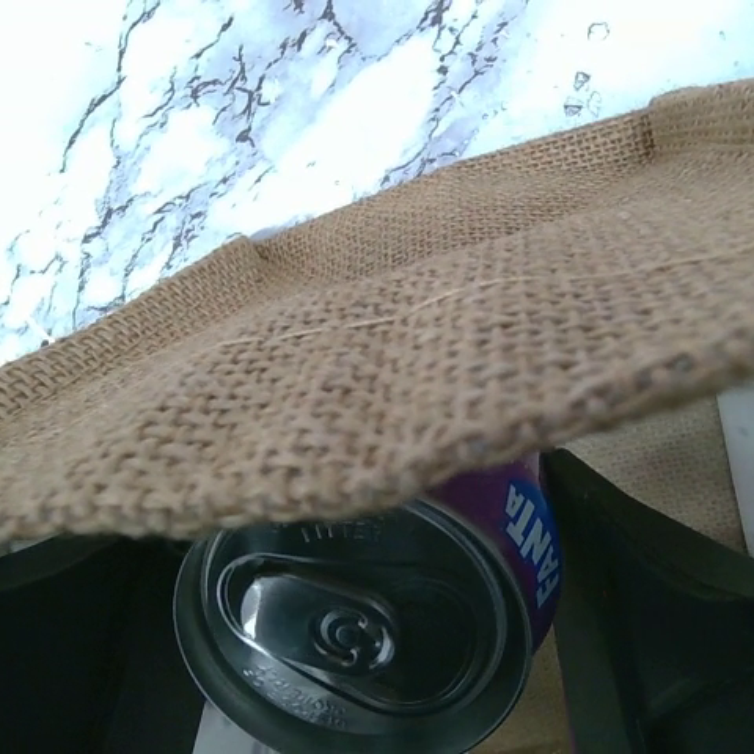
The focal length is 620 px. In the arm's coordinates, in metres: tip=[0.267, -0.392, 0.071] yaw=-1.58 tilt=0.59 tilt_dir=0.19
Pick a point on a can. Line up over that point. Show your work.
Can: at (385, 632)
Going straight down, the gripper lands at: (390, 461)
Error right in the picture ≈ 0.010 m
Error up in the picture ≈ 0.001 m
Picture right, in the arm's axes = (cos(yaw), sin(yaw)) = (cos(-1.58), sin(-1.58)) = (-0.009, -1.000)
Picture up, in the arm's axes = (-sin(yaw), cos(yaw)) = (1.000, -0.009)
Move = error right × picture right + error up × picture up = 0.010 × (-0.009, -1.000) + 0.001 × (1.000, -0.009) = (0.001, -0.010) m
Goal = tip + move = (0.267, -0.392) + (0.001, -0.010) = (0.268, -0.402) m
Distance to move = √(0.001² + (-0.010)²) = 0.010 m
Lined up before moving (within 0.02 m)? 0.010 < 0.02, so yes
